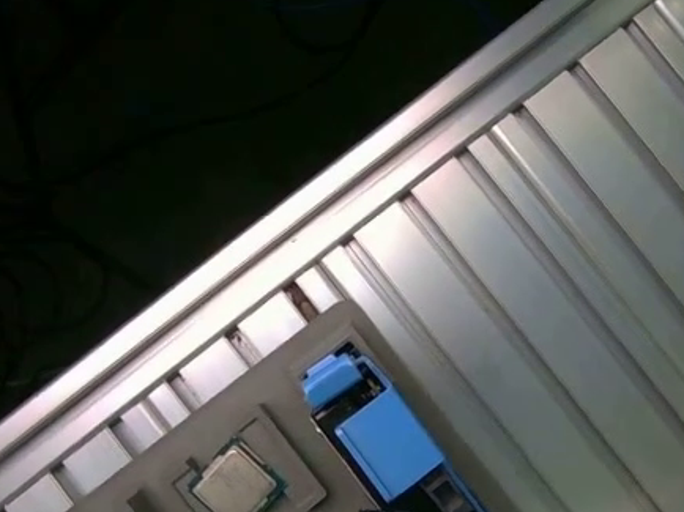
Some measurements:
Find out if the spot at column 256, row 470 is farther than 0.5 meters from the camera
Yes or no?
no
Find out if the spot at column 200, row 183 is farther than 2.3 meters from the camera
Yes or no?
no
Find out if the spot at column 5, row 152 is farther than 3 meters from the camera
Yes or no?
no
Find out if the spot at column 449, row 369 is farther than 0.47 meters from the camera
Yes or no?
no
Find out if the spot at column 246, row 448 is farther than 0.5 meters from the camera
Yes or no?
no
